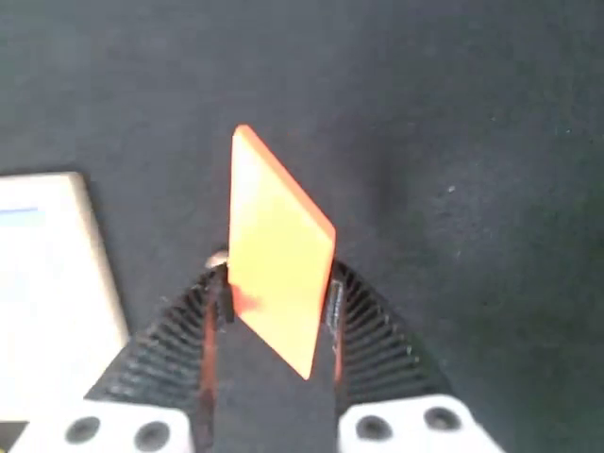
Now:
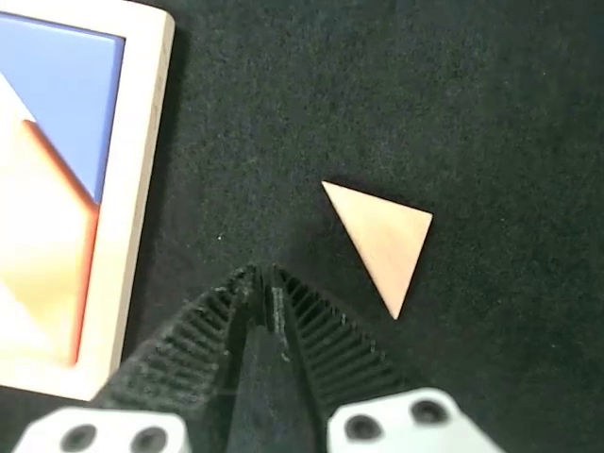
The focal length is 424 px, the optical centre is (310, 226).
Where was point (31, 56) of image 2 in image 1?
out of view
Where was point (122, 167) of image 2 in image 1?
[76, 299]
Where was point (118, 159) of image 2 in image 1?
[71, 295]
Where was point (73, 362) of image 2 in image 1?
hidden
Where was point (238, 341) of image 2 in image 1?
on the gripper
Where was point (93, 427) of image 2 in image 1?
on the gripper
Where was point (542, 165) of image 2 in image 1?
[370, 207]
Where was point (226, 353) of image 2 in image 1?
on the gripper
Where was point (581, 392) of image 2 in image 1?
[454, 348]
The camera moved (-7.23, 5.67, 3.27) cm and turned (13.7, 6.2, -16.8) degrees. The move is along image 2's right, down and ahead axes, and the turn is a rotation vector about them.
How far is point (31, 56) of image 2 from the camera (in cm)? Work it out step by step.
Match in image 1: out of view, so can't triangulate
Depth ~ 12.6 cm
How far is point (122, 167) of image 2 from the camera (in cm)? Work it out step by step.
Match in image 1: (76, 299)
Lens distortion: small
Corrected for the turn = (76, 299) rotated by (-13.7, -6.2, 16.8) degrees = (-32, 328)
Disparity in y = 328 - 167 = 161 px
Pixels from centre = 328 - 226 = 102 px
Depth = (focal length * move down - pixels from centre * move ahead) / disparity = (424 * 5.67 - 102 * 3.27) / 161 = (2404.08 - 333.54) / 161 = 2070.54 / 161 = 12.9 cm
